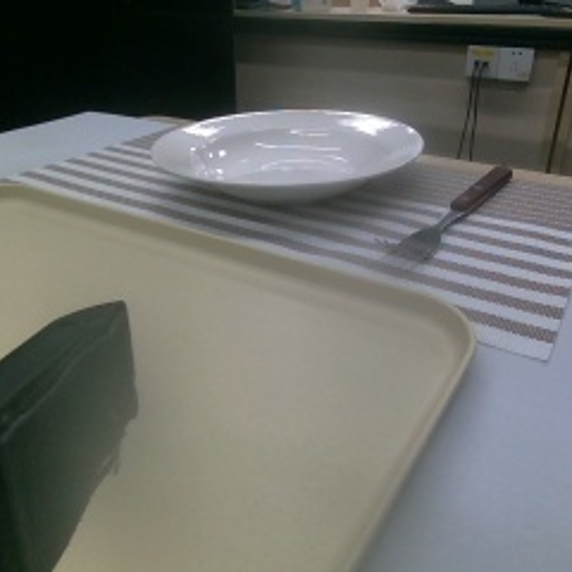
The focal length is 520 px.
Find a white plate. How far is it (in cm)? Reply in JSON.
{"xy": [270, 156], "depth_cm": 46.7}
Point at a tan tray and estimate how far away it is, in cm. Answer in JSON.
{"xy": [301, 361], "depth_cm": 22.2}
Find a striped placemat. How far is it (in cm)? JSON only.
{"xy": [501, 270], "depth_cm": 29.7}
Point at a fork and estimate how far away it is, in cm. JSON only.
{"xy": [418, 249], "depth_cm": 31.7}
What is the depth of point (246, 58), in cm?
165.4
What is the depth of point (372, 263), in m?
0.31
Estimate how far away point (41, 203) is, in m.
0.37
